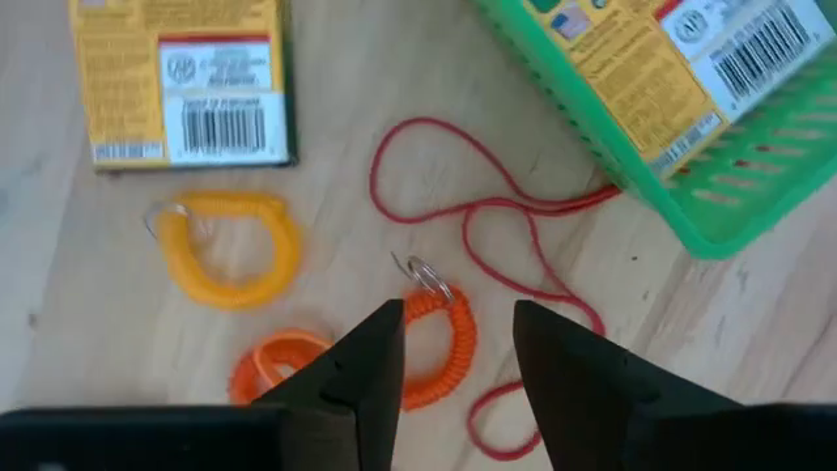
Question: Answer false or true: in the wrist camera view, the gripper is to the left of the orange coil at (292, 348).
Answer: False.

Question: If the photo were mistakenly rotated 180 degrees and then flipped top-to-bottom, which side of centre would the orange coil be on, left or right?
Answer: Right.

